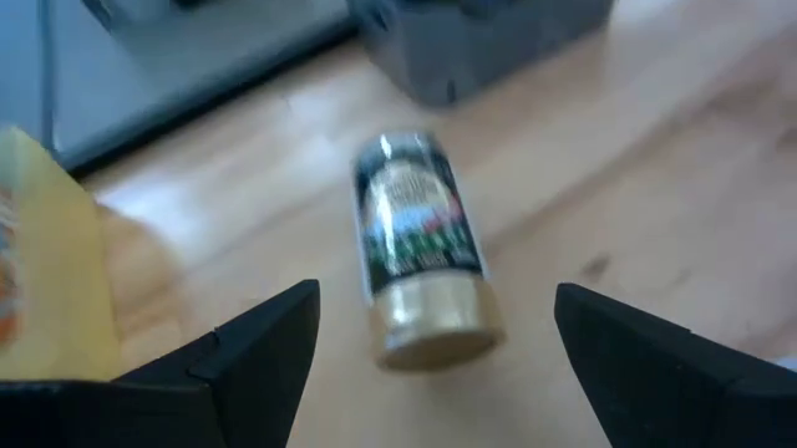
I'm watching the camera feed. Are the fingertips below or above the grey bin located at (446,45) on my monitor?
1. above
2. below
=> 2
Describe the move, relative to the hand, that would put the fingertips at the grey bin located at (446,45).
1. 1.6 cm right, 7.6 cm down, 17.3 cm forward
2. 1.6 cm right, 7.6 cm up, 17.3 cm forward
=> 2
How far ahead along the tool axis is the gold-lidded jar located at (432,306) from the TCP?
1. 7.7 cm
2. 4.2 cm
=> 2
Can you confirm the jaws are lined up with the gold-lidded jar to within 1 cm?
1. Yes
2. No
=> 2
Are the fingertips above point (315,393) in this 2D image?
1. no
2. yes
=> 2
